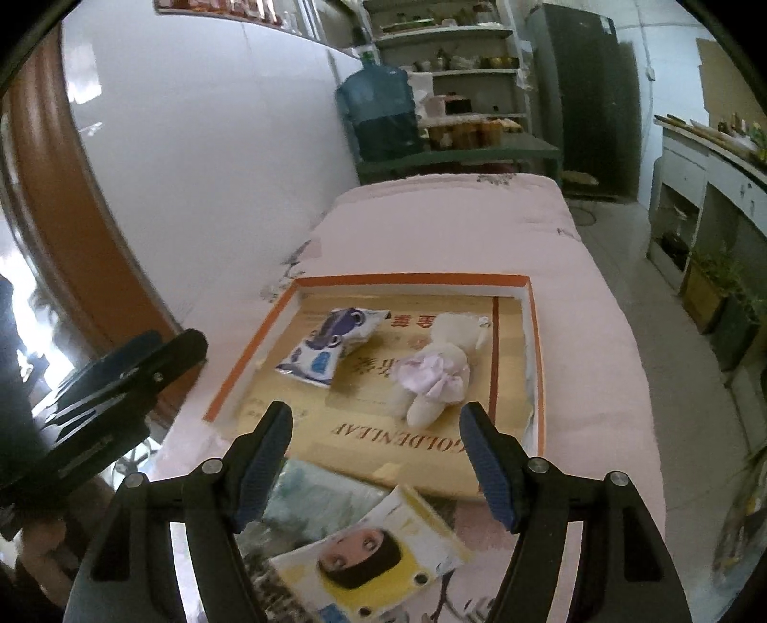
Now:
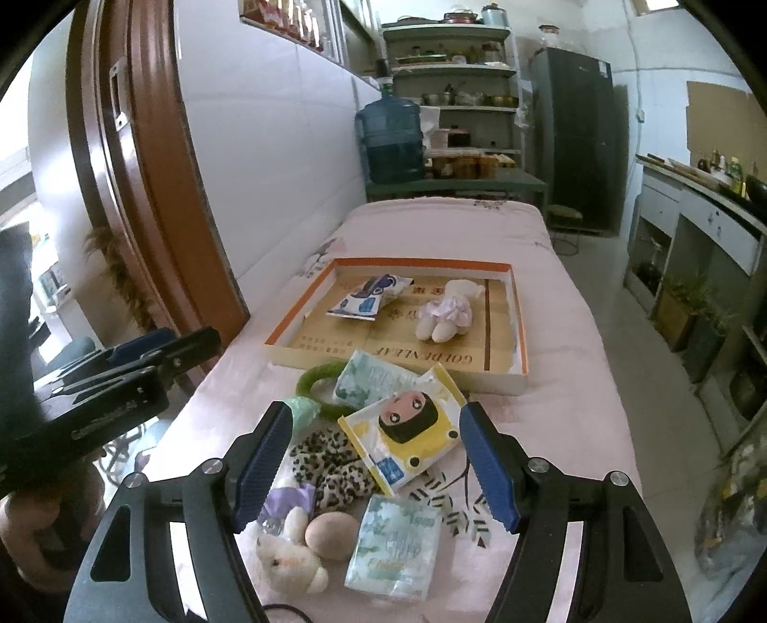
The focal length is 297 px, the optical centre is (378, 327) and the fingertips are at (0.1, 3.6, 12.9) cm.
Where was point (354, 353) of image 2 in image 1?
[288, 464]
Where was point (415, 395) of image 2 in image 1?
[366, 535]
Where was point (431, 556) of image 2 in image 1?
out of view
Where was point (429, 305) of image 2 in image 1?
[403, 367]
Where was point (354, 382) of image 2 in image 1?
[286, 509]
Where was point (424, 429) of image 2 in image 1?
[381, 573]
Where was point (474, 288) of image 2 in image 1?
[474, 329]
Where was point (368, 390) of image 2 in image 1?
[306, 519]
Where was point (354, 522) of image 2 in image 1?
out of view
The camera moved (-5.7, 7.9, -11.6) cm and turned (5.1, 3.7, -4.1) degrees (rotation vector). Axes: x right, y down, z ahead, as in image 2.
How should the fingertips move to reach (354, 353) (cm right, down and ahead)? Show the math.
In image 1: (288, 464)
Lens distortion: too large to triangulate
Depth by eye ≈ 28.0 cm
Right of the camera = (x - centre x) · depth / focal length = (354 - 378) · 28.0 / 297 = -2.3 cm
Down from the camera = (y - centre y) · depth / focal length = (353 - 327) · 28.0 / 297 = 2.5 cm
Offset = (right, down, depth) - fingertips = (-2.3, 2.5, 28.0) - (0.1, 3.6, 12.9) = (-2.4, -1.1, 15.1) cm
Would the fingertips close on that exact spot? no
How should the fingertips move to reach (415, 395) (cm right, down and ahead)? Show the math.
In image 1: (366, 535)
Lens distortion: too large to triangulate
Depth by eye ≈ 25.3 cm
Right of the camera = (x - centre x) · depth / focal length = (415 - 378) · 25.3 / 297 = 3.2 cm
Down from the camera = (y - centre y) · depth / focal length = (395 - 327) · 25.3 / 297 = 5.8 cm
Offset = (right, down, depth) - fingertips = (3.2, 5.8, 25.3) - (0.1, 3.6, 12.9) = (3.1, 2.2, 12.4) cm
Would the fingertips close on that exact spot? no
